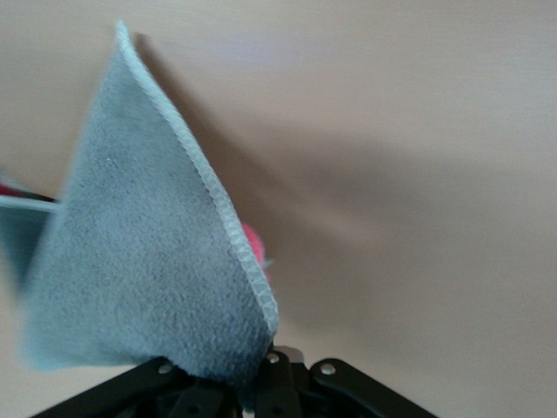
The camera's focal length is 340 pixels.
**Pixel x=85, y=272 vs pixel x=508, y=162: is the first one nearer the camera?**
yep

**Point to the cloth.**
x=148, y=260

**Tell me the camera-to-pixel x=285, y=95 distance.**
17.9 centimeters

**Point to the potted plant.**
This photo doesn't show any potted plant.

